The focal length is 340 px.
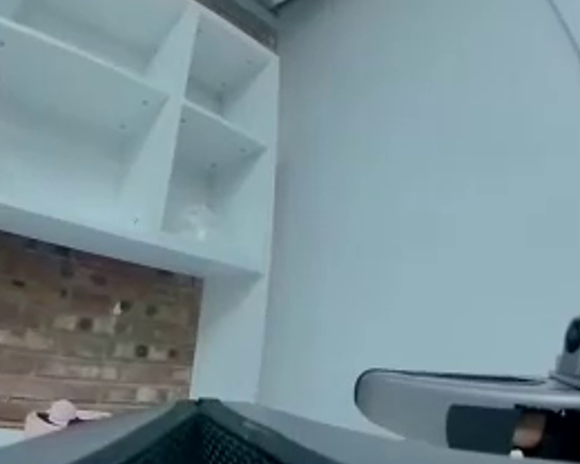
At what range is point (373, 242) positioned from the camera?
3.138 ft

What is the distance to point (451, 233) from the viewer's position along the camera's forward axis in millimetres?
820

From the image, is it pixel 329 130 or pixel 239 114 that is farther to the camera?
pixel 329 130

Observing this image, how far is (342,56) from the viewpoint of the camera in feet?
3.977

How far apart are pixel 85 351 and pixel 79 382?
0.260 ft

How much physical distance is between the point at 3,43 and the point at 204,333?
31.48 inches

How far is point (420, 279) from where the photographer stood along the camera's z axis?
0.842 m

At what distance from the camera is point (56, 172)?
2.065ft

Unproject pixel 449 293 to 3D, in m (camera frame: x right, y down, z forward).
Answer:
(0.374, 0.138, 0.786)

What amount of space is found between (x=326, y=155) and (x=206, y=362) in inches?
29.90

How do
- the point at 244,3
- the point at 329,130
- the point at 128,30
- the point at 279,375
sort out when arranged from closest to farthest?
the point at 128,30, the point at 279,375, the point at 329,130, the point at 244,3

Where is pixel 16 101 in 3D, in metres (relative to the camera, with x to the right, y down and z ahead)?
(-0.595, -0.310, 0.567)

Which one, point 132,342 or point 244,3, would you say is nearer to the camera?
point 132,342

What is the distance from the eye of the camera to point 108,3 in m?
0.675

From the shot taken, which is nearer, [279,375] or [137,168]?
[137,168]

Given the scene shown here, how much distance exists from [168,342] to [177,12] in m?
0.885

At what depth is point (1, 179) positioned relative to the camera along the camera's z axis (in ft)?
1.741

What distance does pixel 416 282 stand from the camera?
846mm

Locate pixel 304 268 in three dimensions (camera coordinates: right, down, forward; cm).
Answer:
(4.8, 11.6, 108.7)

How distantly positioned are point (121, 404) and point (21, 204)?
0.597m

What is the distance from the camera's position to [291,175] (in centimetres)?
123.7

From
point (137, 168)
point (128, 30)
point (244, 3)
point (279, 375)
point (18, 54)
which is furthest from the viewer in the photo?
point (244, 3)

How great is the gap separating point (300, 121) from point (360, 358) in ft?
2.821
